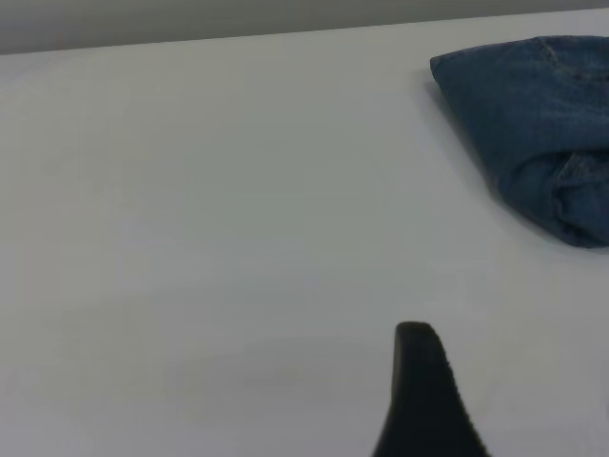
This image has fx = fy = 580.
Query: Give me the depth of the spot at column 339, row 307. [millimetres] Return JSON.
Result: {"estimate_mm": 493}
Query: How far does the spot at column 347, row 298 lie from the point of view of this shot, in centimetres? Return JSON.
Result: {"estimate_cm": 49.8}
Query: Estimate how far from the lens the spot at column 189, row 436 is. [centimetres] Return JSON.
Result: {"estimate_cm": 43.0}
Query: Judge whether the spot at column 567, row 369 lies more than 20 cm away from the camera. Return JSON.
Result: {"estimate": true}
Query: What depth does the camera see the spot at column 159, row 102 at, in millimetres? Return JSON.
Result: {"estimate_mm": 640}
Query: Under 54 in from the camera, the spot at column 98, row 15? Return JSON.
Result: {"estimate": true}
